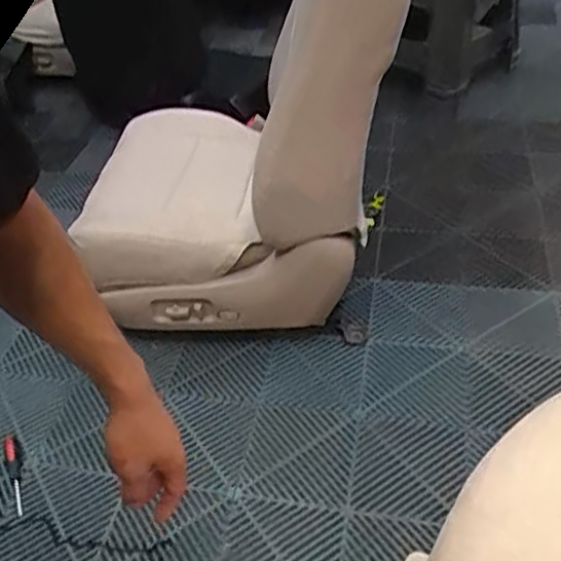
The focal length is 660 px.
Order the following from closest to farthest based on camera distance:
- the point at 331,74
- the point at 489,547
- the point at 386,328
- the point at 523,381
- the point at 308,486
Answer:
the point at 489,547 → the point at 331,74 → the point at 308,486 → the point at 523,381 → the point at 386,328

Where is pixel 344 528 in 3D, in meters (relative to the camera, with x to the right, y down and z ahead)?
(0.105, 0.408, 1.118)

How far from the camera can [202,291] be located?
134.1 cm

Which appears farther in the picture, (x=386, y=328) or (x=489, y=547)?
(x=386, y=328)

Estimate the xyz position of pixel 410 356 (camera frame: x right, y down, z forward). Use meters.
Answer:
(0.272, 0.158, 1.411)

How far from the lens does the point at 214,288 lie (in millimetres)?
1345

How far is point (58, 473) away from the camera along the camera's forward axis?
122.0cm

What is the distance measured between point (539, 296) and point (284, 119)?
72.9 cm

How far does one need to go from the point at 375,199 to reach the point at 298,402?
0.679m

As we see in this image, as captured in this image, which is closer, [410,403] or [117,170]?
[410,403]

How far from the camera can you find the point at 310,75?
1087mm

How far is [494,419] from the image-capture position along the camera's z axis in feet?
4.146

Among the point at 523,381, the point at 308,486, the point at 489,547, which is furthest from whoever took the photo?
the point at 523,381

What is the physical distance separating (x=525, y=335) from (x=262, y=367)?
556mm

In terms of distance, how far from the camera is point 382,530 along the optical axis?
1112 millimetres

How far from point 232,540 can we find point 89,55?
5.416 feet

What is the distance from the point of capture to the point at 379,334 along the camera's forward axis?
1479 millimetres

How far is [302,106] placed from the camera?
1.132 m

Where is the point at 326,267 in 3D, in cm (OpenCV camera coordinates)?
(11.3, -3.2, 164.3)

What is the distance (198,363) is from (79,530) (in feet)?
1.259

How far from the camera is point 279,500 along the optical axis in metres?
1.166

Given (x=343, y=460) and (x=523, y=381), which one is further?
(x=523, y=381)

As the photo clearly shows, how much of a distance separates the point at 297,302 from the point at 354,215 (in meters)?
0.578
